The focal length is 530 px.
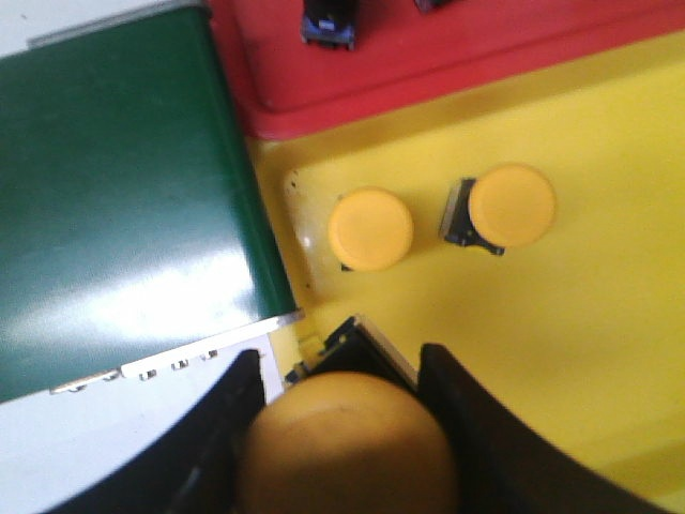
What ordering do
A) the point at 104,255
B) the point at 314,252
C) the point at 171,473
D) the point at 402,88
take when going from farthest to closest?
the point at 314,252
the point at 402,88
the point at 104,255
the point at 171,473

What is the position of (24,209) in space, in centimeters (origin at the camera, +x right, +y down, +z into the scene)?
(-13.9, -1.6, 23.4)

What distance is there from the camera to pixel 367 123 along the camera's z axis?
0.918ft

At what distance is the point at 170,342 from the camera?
0.763ft

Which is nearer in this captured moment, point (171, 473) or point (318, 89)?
point (171, 473)

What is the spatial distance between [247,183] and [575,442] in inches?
9.10

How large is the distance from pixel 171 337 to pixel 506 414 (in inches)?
7.06

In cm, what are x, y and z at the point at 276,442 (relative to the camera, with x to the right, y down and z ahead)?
(-1.0, 3.3, 8.8)

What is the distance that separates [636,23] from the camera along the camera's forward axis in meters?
0.282

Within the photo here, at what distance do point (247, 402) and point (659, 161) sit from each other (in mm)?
304

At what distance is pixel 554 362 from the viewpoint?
301 mm

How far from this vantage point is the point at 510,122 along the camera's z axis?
0.306 m

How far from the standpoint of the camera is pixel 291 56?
0.304m

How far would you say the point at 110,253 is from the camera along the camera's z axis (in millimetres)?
234

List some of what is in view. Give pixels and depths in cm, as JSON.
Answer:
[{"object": "red tray", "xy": [428, 59], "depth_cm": 30.5}, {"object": "yellow button", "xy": [348, 443], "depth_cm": 8.6}, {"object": "yellow tray", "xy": [578, 343], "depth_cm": 30.1}]

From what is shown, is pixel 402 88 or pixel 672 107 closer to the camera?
pixel 402 88

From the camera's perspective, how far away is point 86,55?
237 mm
